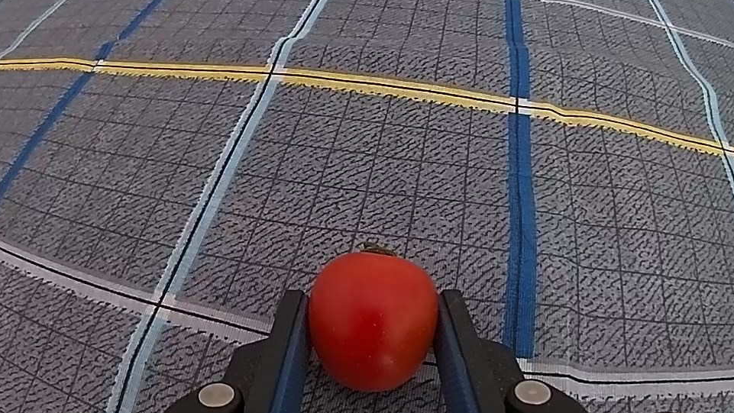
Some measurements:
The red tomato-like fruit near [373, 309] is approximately 3.0 centimetres in width.
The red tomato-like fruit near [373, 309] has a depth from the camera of 10.3 centimetres.
